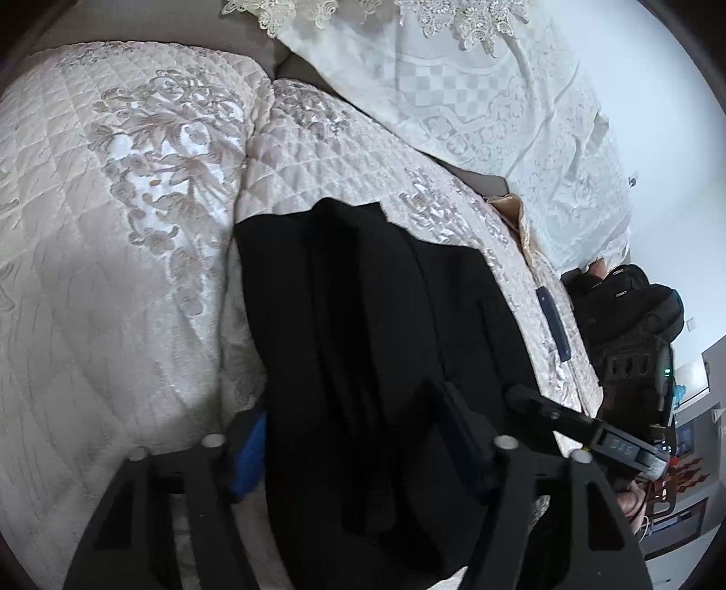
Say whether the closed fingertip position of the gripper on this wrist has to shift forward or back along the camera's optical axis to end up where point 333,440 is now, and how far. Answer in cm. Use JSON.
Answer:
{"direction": "back", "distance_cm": 2.4}

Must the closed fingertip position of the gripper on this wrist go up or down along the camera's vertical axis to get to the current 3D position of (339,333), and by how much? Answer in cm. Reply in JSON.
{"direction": "up", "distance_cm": 2.5}

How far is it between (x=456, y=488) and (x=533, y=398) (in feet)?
0.30

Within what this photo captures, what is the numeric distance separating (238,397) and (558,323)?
487mm

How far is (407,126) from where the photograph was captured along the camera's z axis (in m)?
0.38

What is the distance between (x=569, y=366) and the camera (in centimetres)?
42.5

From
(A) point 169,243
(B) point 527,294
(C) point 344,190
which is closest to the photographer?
(A) point 169,243

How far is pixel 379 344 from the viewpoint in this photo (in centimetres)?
12.0

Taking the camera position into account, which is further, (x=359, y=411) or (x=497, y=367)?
(x=497, y=367)

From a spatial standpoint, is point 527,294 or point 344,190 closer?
point 344,190

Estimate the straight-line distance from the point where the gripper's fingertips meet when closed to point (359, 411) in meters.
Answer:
0.02

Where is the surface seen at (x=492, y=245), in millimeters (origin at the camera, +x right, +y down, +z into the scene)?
(208, -104, 389)

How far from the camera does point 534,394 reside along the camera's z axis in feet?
0.51

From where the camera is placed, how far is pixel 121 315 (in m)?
0.08

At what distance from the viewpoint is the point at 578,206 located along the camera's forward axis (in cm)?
65.4

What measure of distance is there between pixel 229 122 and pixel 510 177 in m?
0.56

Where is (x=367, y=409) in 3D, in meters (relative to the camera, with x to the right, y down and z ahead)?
(0.004, 0.041, 0.112)

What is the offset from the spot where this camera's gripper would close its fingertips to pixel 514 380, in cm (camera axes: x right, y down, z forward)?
(11.4, 1.5, 4.6)

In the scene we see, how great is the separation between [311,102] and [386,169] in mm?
142

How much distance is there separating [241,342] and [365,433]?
0.237 feet

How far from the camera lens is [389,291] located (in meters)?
0.13

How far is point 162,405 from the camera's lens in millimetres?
83

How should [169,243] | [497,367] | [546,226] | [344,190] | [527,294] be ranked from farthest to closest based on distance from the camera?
[546,226]
[527,294]
[344,190]
[497,367]
[169,243]

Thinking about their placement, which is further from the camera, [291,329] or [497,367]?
[497,367]

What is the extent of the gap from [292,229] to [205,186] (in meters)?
0.07

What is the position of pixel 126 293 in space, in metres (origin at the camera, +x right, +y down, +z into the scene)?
(-0.097, -0.008, 0.086)

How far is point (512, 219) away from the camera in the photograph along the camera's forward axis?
55.9 cm
